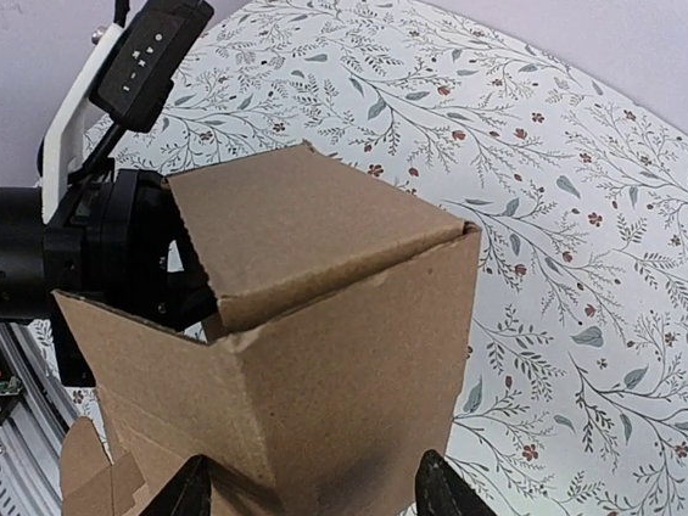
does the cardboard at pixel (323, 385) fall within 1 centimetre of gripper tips No.
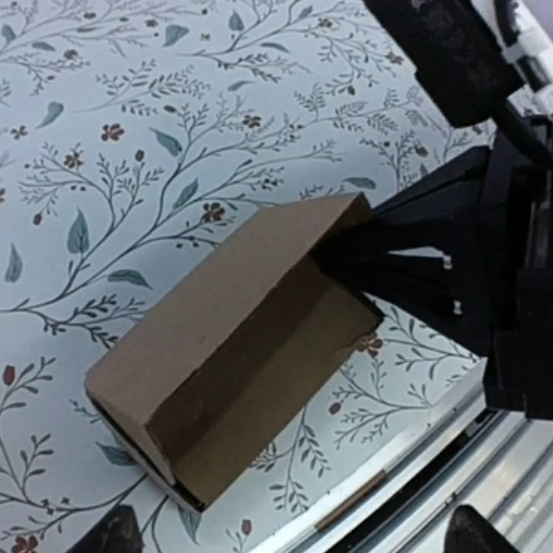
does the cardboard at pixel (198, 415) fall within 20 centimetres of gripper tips Yes.
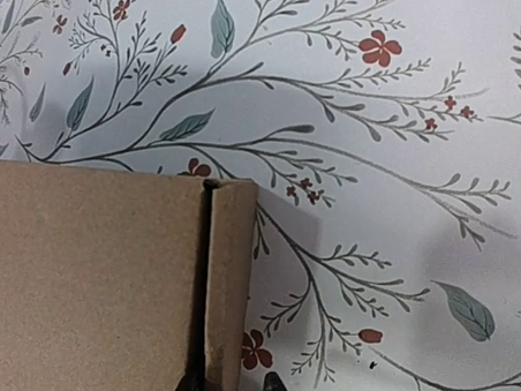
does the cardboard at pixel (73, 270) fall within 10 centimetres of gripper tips Yes.
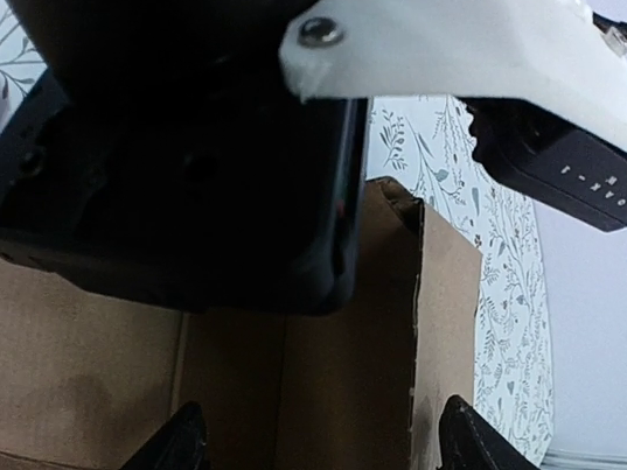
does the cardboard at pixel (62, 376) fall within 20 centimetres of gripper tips Yes.
